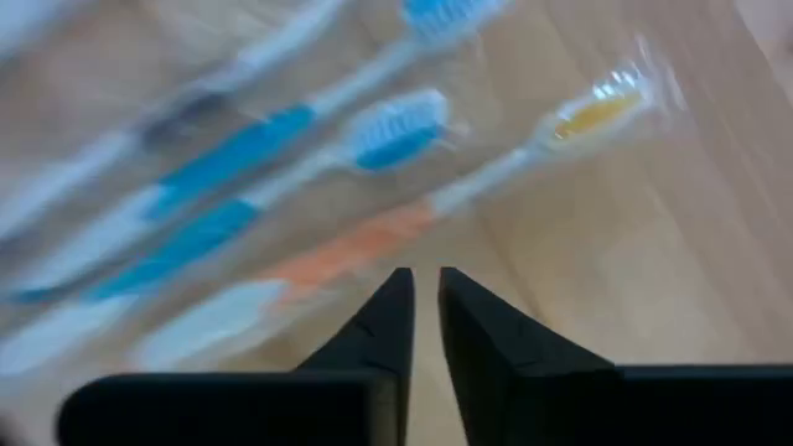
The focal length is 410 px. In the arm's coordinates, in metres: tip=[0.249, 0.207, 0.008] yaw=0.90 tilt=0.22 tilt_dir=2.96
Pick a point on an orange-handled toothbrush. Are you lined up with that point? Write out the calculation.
Orange-handled toothbrush: at (371, 236)
Where the gripper would land: (434, 265)
Gap right in the picture: about -0.019 m
Gap up in the picture: about 0.010 m
Picture right, in the arm's axes = (cos(yaw), sin(yaw)) = (cos(0.90), sin(0.90)) = (0.622, 0.783)
Picture up, in the arm's axes = (-sin(yaw), cos(yaw)) = (-0.783, 0.622)
Move = gap right * picture right + gap up * picture up = -0.019 * (0.622, 0.783) + 0.010 * (-0.783, 0.622) = (-0.020, -0.009) m
New position = tip + move = (0.249, 0.207) + (-0.020, -0.009) = (0.229, 0.198) m
Length of the move = sqrt((-0.020)^2 + (-0.009)^2) = 0.022 m
Lined up (within 0.02 m)? 0.022 >= 0.02, so no
